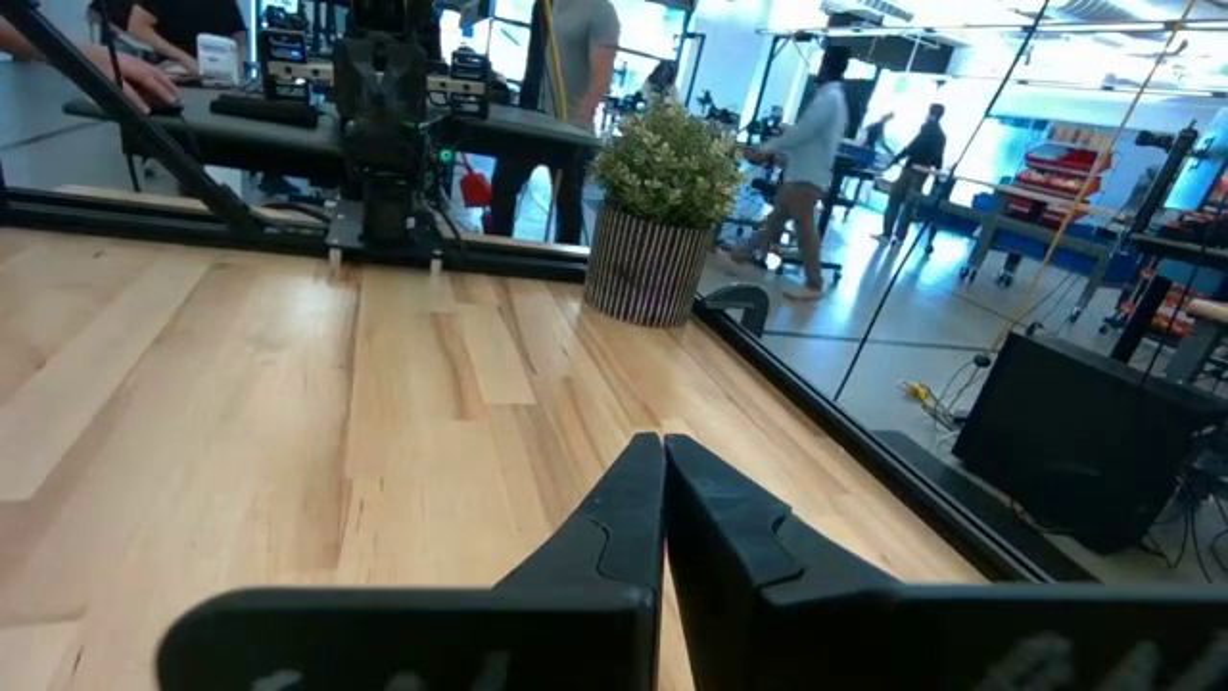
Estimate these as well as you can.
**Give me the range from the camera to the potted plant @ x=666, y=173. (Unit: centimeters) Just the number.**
62.9

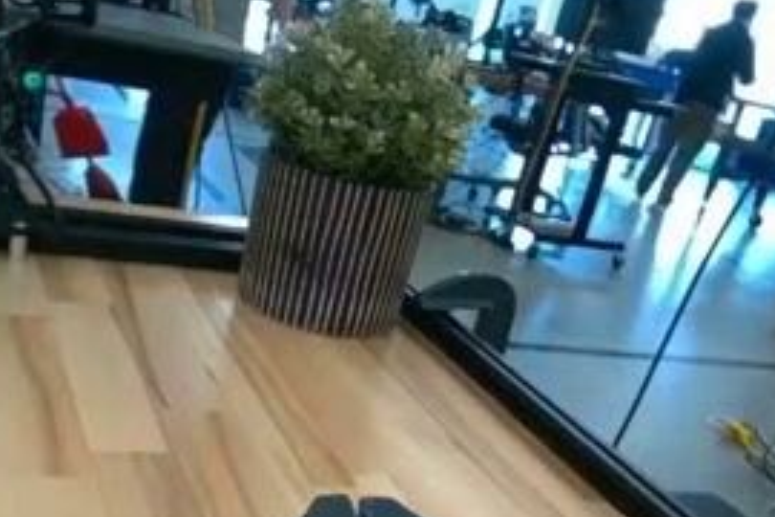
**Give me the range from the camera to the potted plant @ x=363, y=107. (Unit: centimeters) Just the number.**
62.9

